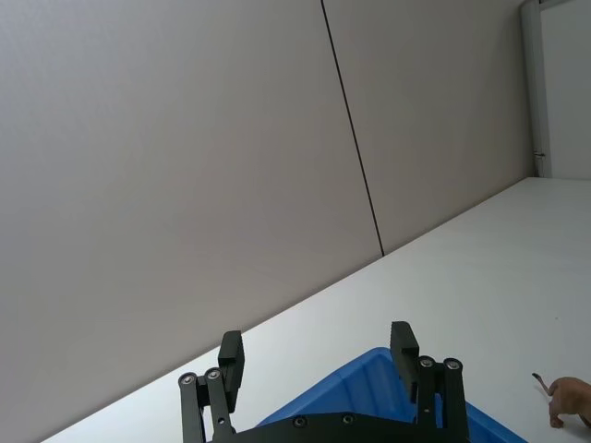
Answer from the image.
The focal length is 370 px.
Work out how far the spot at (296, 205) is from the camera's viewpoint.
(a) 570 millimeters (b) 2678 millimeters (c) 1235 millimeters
(a) 570 millimeters
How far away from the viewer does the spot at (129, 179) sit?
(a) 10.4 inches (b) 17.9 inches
(b) 17.9 inches
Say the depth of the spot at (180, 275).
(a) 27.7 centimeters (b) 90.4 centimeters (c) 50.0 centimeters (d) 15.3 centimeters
(c) 50.0 centimeters
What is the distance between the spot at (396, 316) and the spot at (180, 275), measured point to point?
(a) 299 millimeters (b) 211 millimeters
(a) 299 millimeters
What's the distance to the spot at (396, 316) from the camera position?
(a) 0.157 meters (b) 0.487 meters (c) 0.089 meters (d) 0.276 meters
(b) 0.487 meters
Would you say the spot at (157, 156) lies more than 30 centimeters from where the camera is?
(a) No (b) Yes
(b) Yes
